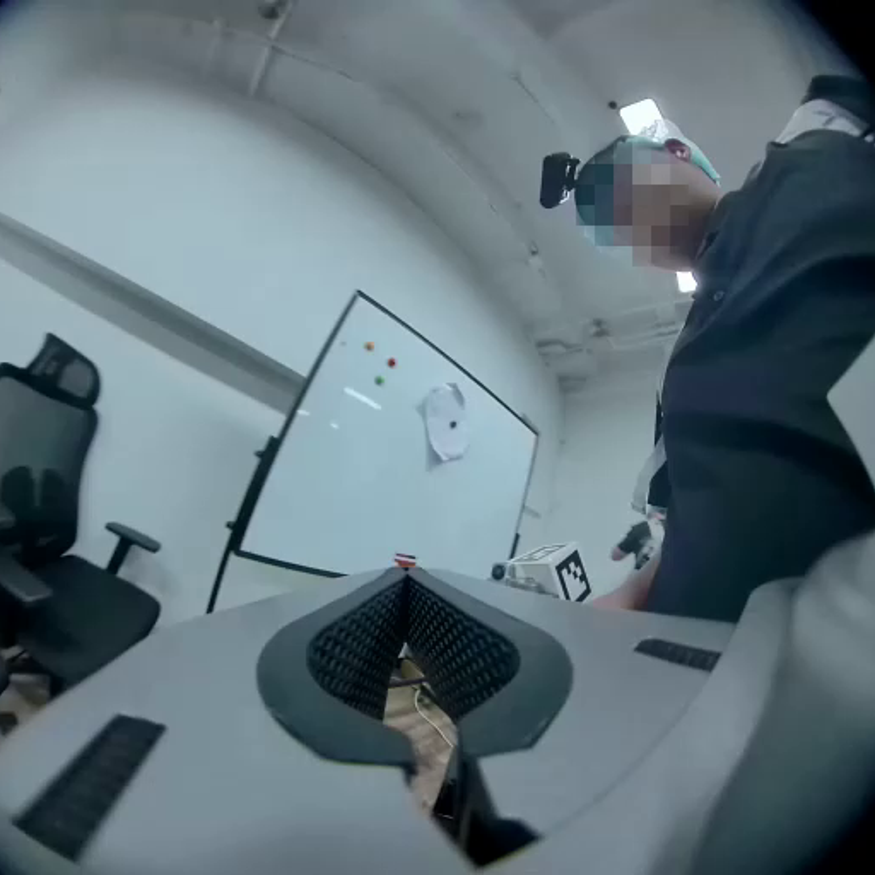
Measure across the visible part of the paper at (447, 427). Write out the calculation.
True size ≈ 30.6 cm
Edge pixels: (440, 386), (453, 459)
Size in pixels = √((453 - 440)² + (459 - 386)²) = 74 px
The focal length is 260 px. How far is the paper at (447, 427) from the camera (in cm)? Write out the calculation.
Depth = focal length × true size / size in pixels = 260 × 30.6 / 74 = 107.5 cm
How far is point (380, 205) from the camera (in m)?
1.303
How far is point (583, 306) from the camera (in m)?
1.926
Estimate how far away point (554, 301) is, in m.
1.974
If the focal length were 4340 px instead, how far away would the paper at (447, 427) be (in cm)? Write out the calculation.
Depth = focal length × true size / size in pixels = 4340 × 30.6 / 74 = 1794.6 cm
